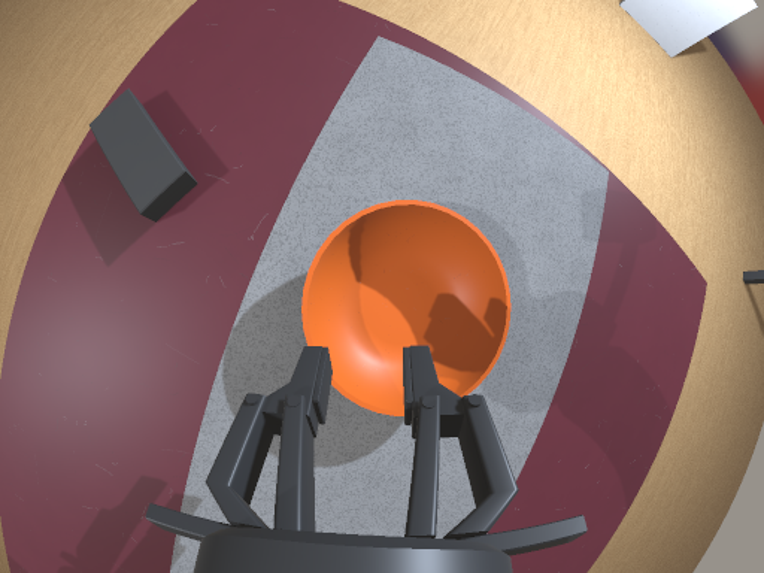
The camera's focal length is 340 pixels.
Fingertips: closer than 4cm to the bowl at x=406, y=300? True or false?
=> false
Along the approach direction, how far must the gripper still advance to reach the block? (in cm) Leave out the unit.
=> 9.5
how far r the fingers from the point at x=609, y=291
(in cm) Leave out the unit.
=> 26.1
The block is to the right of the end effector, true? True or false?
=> false
